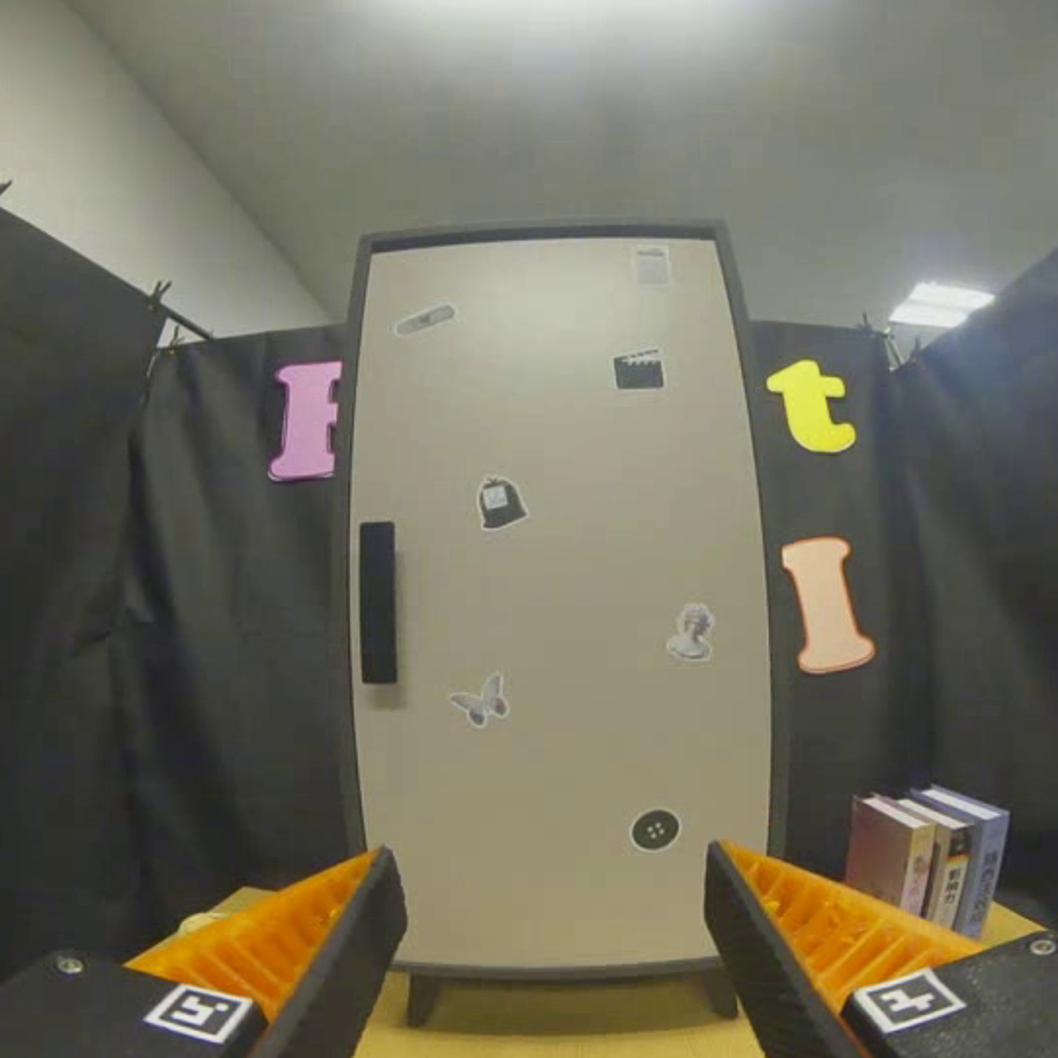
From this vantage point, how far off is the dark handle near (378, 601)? 49.7 centimeters
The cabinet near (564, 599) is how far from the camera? 51.0 centimeters
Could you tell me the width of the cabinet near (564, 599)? 33.9 centimeters
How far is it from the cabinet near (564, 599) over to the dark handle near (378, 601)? 14.9 centimeters
